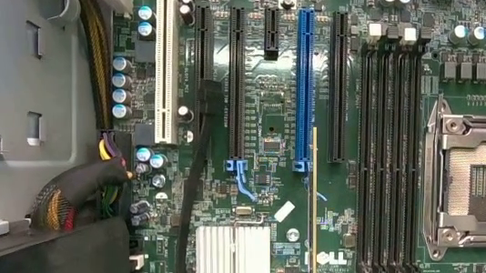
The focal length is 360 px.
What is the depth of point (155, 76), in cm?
21.5
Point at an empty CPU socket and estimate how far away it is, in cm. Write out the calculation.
Position in the image: (483, 181)
Endpoints: (480, 246), (481, 116)
Size in the image = √((481 − 480)² + (246 − 116)²) = 130 px
Actual size ≈ 8.3 cm
Depth = focal length × actual size / size in the image = 360 × 8.3 / 130 = 23.0 cm
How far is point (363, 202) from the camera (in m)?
0.225
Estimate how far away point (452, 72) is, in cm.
22.0
